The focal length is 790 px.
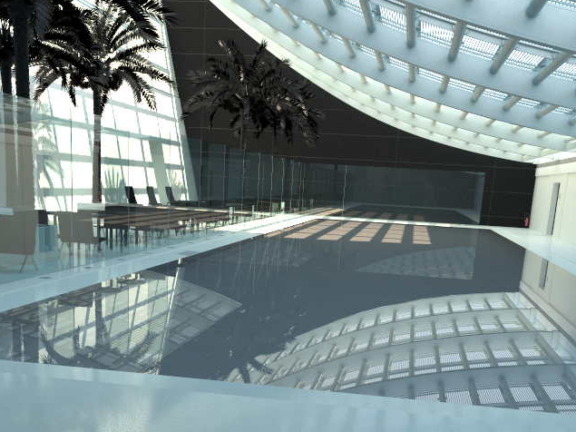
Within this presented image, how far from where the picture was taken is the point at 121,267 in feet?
48.8

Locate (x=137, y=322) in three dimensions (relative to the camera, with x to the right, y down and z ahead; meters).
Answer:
(-1.80, 1.24, 9.41)

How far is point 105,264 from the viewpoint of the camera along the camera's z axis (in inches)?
588

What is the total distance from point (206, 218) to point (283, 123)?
17216 mm

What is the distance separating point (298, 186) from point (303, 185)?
5.49ft

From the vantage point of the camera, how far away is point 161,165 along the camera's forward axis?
62.3ft

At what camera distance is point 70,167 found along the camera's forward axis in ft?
45.9

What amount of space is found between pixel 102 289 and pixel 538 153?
2816 centimetres

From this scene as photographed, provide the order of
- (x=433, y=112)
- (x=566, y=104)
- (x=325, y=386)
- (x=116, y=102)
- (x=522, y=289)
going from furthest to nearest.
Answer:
(x=116, y=102) → (x=433, y=112) → (x=566, y=104) → (x=522, y=289) → (x=325, y=386)

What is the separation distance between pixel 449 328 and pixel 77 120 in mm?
7632

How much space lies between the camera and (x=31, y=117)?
12.6 m

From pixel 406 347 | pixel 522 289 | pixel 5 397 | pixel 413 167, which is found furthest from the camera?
pixel 413 167

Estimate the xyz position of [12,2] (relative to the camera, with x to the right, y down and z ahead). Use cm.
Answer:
(-466, -350, 1452)

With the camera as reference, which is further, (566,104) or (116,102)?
(116,102)

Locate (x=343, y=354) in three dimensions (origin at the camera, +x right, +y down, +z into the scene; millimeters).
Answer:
(587, 1426, 8263)

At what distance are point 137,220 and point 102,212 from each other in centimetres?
203

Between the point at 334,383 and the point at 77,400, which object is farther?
the point at 334,383

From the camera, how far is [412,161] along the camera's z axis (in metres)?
43.7

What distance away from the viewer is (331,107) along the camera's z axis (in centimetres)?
4429

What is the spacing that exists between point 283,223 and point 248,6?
10.3 m

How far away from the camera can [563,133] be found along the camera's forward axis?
24507mm

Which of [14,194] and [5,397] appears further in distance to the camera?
[14,194]

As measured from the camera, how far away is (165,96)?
141 feet
